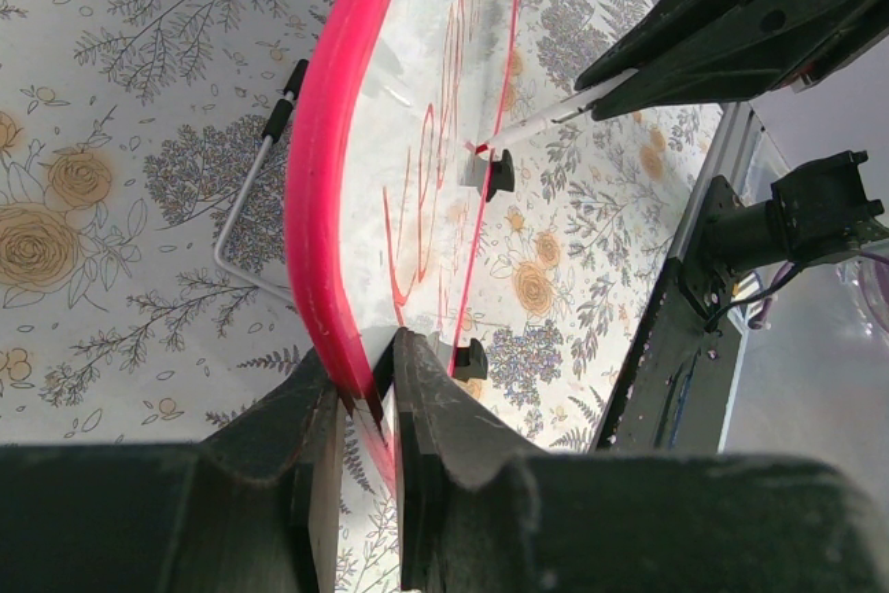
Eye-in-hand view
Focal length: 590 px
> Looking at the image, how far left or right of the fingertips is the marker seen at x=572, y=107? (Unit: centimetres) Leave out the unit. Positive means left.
-8.9
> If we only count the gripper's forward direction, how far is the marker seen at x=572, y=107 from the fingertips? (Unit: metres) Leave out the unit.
0.152
